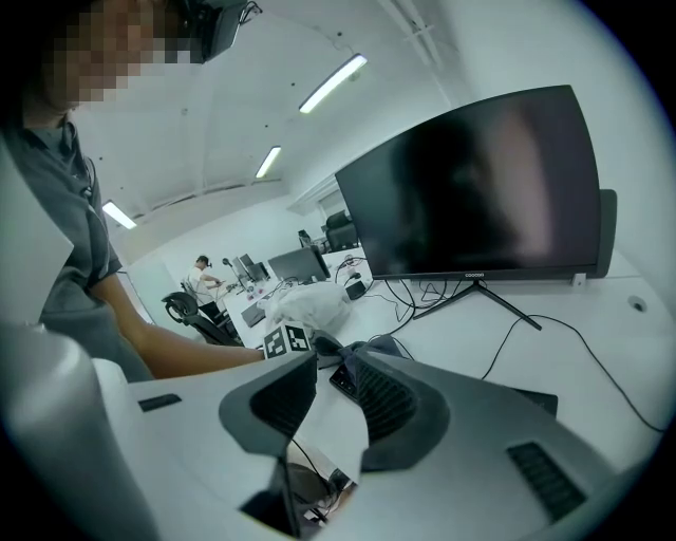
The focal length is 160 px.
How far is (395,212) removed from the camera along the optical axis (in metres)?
0.38

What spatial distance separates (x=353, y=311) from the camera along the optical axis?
614mm

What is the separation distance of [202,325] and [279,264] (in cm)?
81.3

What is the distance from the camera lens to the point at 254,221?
167.35 inches

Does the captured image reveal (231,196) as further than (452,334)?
Yes

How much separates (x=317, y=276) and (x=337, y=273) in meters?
0.14

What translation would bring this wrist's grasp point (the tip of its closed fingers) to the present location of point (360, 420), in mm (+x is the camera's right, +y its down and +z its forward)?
(54, 236, 144)

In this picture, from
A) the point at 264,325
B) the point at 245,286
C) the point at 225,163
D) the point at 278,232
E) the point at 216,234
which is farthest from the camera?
the point at 278,232

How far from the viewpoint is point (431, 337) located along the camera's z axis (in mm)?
355

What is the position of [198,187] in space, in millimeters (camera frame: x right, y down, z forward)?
(-3606, -2257, 3071)

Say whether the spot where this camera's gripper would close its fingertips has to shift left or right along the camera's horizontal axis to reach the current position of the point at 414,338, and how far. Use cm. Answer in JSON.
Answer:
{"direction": "right", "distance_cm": 21.0}

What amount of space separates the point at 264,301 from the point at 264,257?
4291 millimetres

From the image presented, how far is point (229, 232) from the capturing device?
12.581ft

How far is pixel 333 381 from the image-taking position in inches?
13.77

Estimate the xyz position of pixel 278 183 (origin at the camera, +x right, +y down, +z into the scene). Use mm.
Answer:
(-1953, -3036, 4743)

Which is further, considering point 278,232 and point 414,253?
point 278,232

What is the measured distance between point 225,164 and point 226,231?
5.746 feet

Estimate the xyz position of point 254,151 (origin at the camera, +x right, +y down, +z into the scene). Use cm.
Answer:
(-198.9, -294.8, 303.2)

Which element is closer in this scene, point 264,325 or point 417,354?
point 417,354

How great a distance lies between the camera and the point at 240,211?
402.3 cm

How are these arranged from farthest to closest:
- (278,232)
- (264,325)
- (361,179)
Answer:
(278,232), (264,325), (361,179)

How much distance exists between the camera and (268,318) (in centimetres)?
50.0

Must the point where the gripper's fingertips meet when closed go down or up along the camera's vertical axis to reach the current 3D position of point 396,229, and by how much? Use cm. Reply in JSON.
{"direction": "up", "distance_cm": 17.0}

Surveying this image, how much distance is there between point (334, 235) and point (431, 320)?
187.3 cm

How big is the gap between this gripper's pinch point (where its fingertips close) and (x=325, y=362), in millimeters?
270

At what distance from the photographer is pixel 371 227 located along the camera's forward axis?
448 millimetres

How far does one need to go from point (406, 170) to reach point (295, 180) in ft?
16.79
